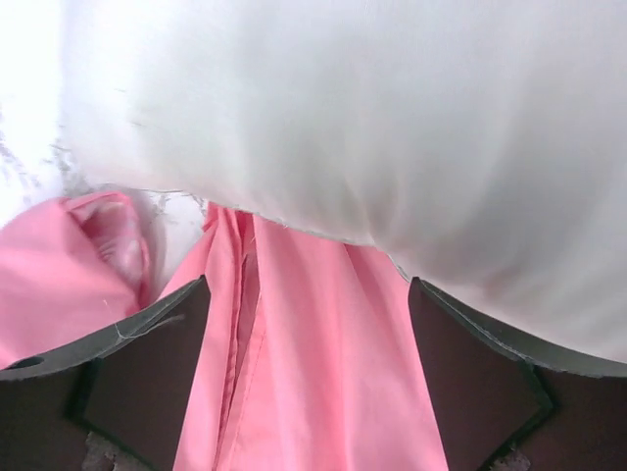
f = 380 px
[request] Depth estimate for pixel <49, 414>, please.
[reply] Somewhere near 0.061m.
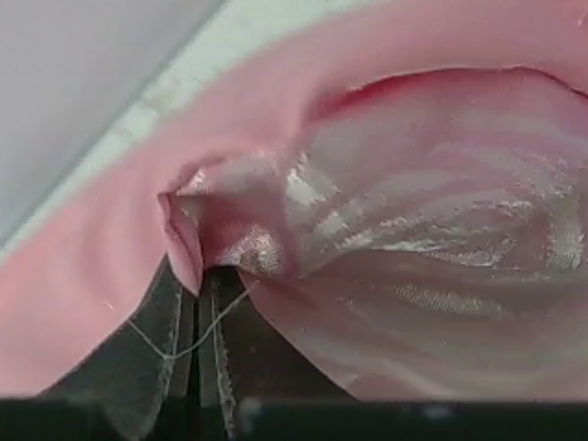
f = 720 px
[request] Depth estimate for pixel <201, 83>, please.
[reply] Somewhere near 0.668m.
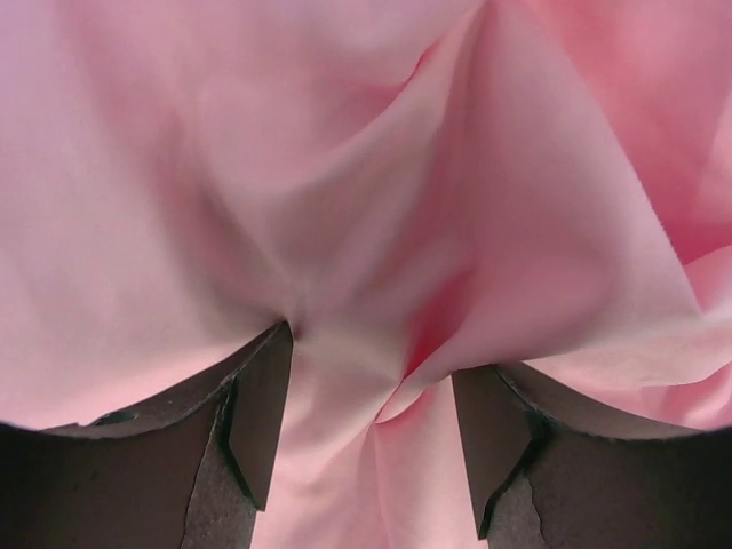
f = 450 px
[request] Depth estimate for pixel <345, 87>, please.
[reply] Somewhere near 0.137m.
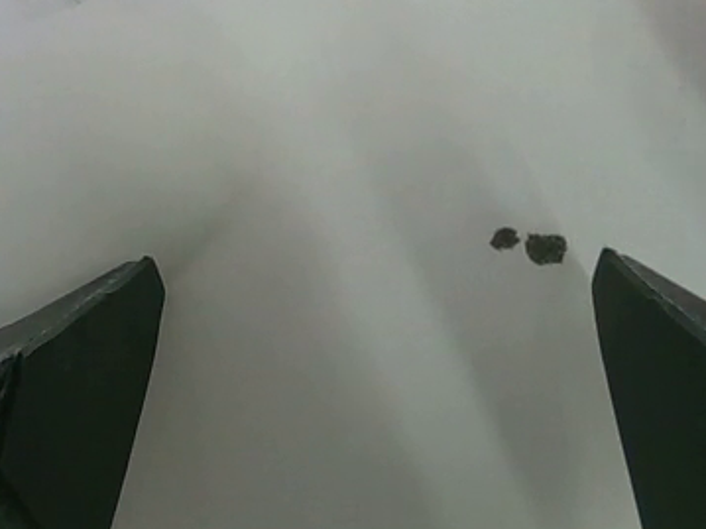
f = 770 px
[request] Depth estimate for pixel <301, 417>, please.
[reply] Somewhere near 0.141m.
